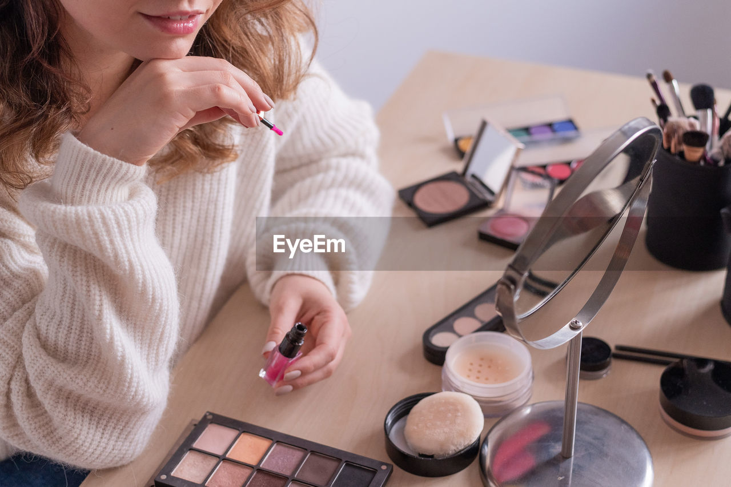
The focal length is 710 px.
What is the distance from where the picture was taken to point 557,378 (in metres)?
0.68

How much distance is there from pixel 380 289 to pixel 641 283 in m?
0.29

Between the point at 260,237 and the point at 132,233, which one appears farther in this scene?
the point at 260,237

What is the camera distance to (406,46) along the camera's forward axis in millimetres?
2109

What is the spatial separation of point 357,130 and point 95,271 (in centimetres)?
43

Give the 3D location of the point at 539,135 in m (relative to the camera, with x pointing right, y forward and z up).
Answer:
(0.24, 1.01, 0.15)

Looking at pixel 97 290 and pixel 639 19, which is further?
pixel 639 19

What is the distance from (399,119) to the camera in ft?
3.59

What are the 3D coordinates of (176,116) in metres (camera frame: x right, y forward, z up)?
(-0.16, 0.60, 0.11)

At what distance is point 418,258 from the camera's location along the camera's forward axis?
0.84m

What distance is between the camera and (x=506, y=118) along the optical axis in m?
1.05

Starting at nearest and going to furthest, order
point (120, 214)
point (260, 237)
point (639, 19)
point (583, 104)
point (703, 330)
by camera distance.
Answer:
point (120, 214) → point (703, 330) → point (260, 237) → point (583, 104) → point (639, 19)

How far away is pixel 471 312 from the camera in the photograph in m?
0.74

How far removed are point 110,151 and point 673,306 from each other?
22.6 inches

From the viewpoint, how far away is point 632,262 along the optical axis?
81 centimetres

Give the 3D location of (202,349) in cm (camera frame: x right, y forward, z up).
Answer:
(-17, 74, -11)

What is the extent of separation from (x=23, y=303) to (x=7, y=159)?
0.13 m

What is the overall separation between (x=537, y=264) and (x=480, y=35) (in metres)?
1.83

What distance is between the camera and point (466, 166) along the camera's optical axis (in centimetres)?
96

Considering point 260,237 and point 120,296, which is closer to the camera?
point 120,296

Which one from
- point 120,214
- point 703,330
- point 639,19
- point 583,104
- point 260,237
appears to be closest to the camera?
point 120,214

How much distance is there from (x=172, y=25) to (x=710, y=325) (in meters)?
0.59

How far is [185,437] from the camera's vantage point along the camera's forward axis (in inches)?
25.2
